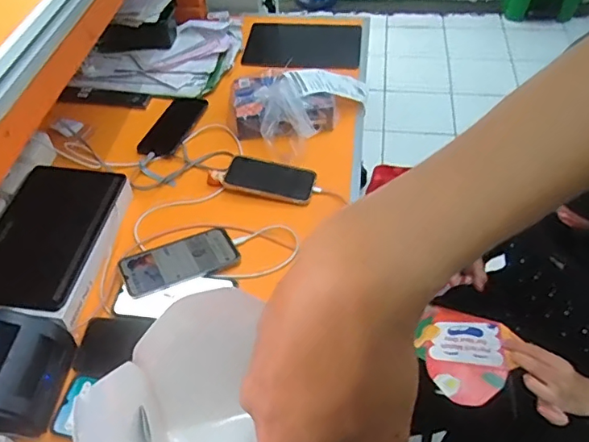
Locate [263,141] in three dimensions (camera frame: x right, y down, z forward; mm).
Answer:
(-57, -143, 934)

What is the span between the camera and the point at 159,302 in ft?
2.37

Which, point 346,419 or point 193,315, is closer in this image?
point 346,419

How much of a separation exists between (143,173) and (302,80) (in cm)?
33.4

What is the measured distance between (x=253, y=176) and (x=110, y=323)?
345 mm

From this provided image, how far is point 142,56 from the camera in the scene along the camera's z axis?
1.10m

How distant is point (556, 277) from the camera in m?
0.73

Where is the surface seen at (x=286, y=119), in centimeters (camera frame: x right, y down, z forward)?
(-1.5, -17.8, 91.5)

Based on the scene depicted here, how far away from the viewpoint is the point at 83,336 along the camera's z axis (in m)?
0.69

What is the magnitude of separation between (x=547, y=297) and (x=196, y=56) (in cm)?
81.6

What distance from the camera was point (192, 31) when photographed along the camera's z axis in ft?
3.77

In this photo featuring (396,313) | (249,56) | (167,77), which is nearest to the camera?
(396,313)

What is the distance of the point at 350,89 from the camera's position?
1008 millimetres

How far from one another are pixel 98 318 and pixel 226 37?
2.356 feet

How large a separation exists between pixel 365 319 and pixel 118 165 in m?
0.82

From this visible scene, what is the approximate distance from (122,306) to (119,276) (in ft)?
0.19

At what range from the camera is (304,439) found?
0.20 meters

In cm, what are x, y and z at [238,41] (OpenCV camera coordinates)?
(-12.7, -40.4, 116.3)

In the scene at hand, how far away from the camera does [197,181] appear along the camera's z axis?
895 millimetres

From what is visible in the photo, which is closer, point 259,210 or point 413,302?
point 413,302

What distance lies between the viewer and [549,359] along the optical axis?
2.161ft

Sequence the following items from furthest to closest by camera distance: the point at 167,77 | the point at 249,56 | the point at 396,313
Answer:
the point at 249,56 > the point at 167,77 > the point at 396,313

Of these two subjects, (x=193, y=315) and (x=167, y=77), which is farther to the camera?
(x=167, y=77)
